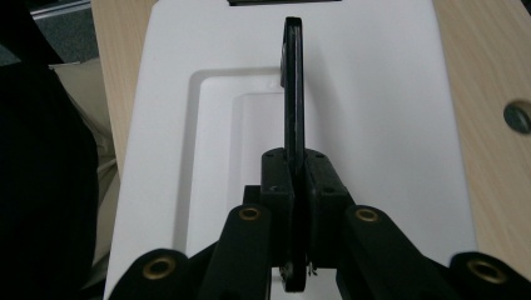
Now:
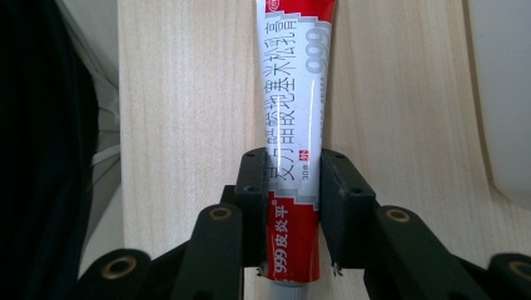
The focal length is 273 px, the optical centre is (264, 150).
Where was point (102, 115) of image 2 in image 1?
[98, 148]
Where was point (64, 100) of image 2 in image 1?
[81, 143]
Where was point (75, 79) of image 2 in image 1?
[85, 133]
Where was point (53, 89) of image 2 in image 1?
[76, 138]
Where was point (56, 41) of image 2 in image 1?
[74, 118]
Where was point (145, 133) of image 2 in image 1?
[122, 140]
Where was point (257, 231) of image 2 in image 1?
on the gripper
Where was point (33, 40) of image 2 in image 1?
[65, 119]
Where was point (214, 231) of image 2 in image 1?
on the gripper
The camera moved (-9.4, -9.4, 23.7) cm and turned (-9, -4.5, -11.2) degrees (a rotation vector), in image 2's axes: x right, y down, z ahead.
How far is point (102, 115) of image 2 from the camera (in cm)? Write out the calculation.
Same point in image 1: (98, 148)
Lens distortion: small
Corrected for the turn = (98, 148) rotated by (9, 4.5, 11.2) degrees = (130, 76)
Shift in y = 76 - 115 = -39 px
Pixels from centre = 76 - 150 = -74 px
Depth = (focal length × move down - pixels from centre × move ahead) / shift = (273 × (-9.4) - (-74) × 23.7) / (-39) = (-2566.2 - (-1753.8)) / (-39) = -812.4 / (-39) = 20.8 cm
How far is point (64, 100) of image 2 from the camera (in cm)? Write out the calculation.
Same point in image 1: (81, 143)
Lens distortion: small
Corrected for the turn = (81, 143) rotated by (9, 4.5, 11.2) degrees = (115, 68)
Shift in x = 115 - 64 = 51 px
Pixels from centre = 115 - 264 = -149 px
Depth = (focal length × move right - pixels from centre × move ahead) / shift = (273 × (-9.4) - (-149) × 23.7) / 51 = (-2566.2 - (-3531.3)) / 51 = 965.1 / 51 = 18.9 cm
